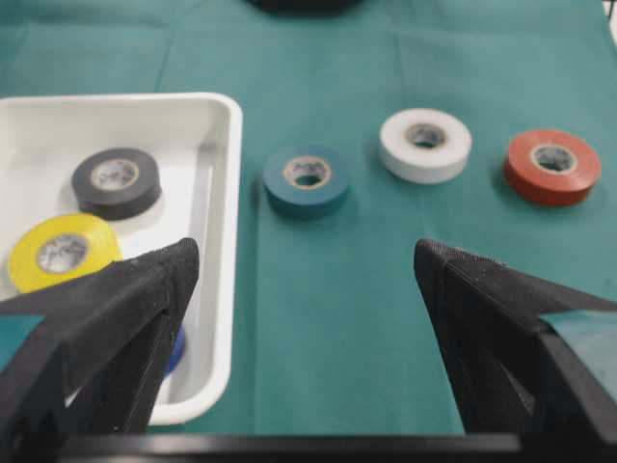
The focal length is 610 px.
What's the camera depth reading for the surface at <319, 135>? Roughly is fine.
~552 millimetres
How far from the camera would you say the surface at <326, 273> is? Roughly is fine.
~450 millimetres
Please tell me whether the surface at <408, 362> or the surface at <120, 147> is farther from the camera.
the surface at <120, 147>
